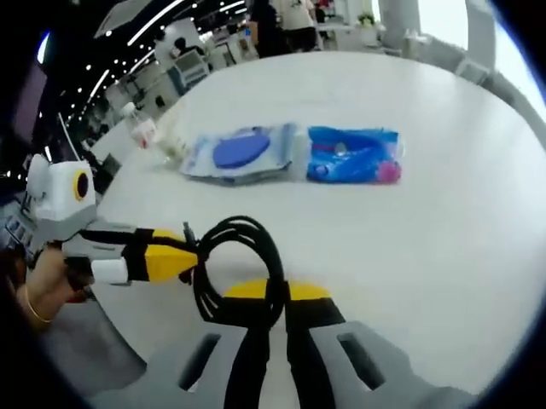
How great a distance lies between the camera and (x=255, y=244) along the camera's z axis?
0.143m

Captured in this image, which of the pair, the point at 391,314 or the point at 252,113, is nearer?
the point at 391,314

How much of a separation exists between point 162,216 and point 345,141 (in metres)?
0.314

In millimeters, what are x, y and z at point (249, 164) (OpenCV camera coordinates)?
(-40, -54, 263)

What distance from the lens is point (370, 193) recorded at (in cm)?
20.0

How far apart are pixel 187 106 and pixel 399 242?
2.503ft

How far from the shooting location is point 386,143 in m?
0.202

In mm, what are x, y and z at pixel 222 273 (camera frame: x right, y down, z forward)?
(-63, 84, 192)

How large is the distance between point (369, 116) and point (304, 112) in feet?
0.427

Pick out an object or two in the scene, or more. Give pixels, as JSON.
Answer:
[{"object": "white table", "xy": [444, 213]}]

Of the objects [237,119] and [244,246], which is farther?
[237,119]

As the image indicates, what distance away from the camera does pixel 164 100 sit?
10.586ft

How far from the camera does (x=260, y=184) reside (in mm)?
250

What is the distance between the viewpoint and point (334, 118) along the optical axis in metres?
0.296

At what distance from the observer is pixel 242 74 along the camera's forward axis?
624 mm

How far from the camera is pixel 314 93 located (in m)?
0.369

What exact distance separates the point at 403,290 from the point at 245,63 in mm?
1122

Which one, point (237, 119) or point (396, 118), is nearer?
point (396, 118)
